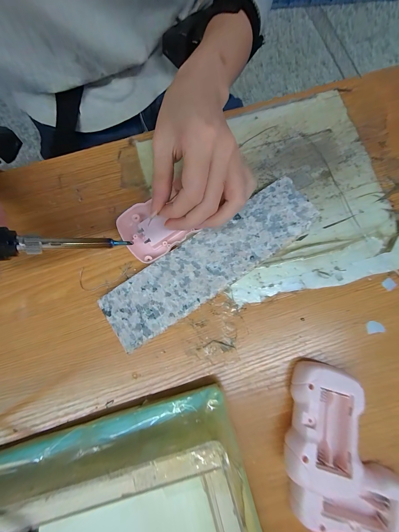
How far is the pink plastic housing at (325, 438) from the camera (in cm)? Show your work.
Opposite edges: (326, 364), (322, 495)
Physical span ~ 10.4 cm
Apparent span = sqrt((326 - 322)**2 + (495 - 364)**2) = 131 px
Focal length ~ 220 px
Depth = focal length * physical span / apparent span = 220 * 10.4 / 131 = 17.5 cm
